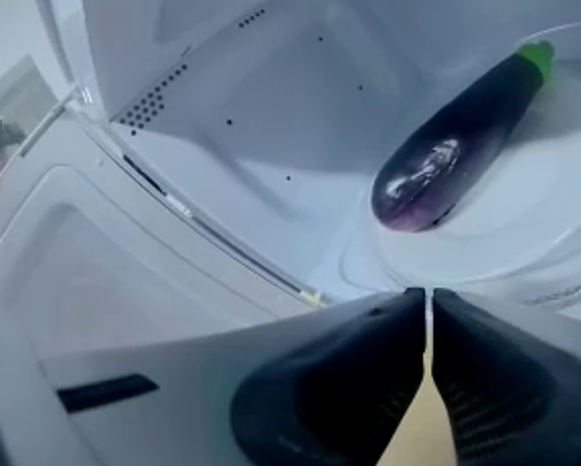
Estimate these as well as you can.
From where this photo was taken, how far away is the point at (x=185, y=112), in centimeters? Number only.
21
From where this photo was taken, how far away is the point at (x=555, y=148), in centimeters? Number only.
13
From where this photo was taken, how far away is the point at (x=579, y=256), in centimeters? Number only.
9
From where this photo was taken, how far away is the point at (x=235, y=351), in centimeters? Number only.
8
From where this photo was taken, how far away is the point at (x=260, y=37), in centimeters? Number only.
23
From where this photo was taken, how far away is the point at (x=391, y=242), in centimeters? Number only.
21
